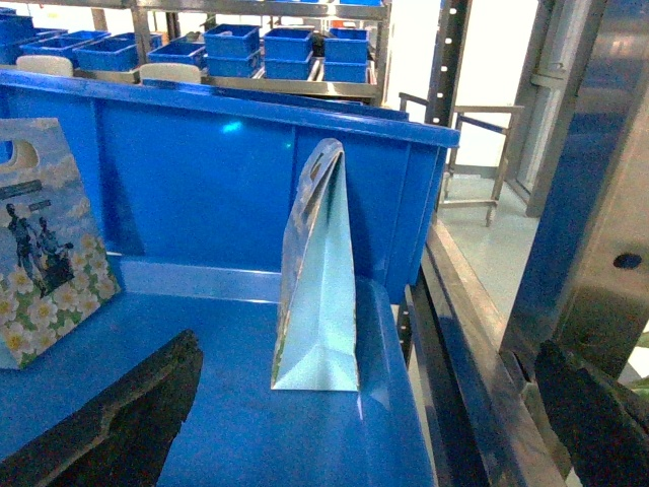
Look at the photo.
So how far away from us is point 58,227 in this picture?
=> Estimated at 12.0 inches.
From the camera, how far is point 609,186?
=> Around 7.2 inches.
Does point 259,471 or point 383,377 sit farther from the camera?
=> Point 383,377 lies farther out.
How far into the scene is point 7,387, counting from the camera?
=> Roughly 10.0 inches from the viewpoint.
Of point 203,153 and point 17,455, which lies nearer to the camera?
=> The closer one is point 17,455.
